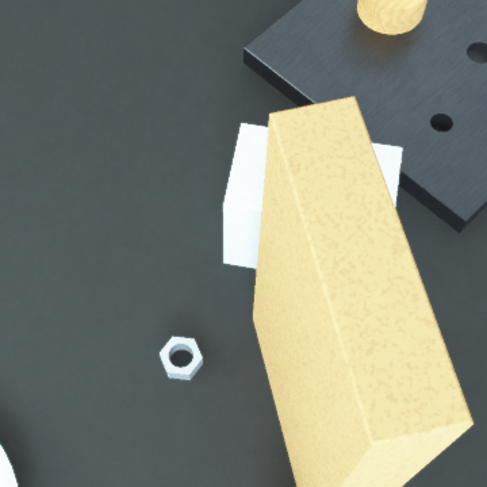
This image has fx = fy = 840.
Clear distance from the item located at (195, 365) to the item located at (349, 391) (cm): 3.1
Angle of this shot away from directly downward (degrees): 25
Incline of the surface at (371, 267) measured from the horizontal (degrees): 0
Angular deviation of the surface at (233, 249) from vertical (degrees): 0
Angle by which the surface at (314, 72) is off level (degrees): 0
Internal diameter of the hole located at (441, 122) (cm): 1.3
